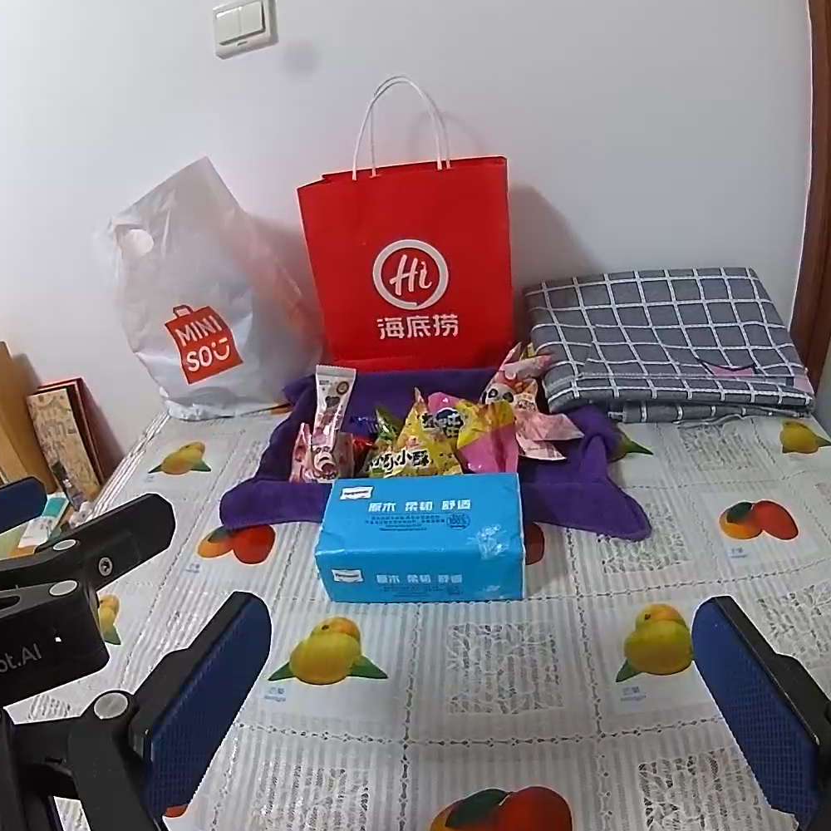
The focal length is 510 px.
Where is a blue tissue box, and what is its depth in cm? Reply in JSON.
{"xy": [405, 538], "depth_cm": 36.3}
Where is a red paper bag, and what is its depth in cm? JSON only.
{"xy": [410, 245], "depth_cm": 52.1}
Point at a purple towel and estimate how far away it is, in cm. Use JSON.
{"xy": [571, 492], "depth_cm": 43.1}
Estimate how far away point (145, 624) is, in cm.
36.1
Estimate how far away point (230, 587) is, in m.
0.400
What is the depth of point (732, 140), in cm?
54.8
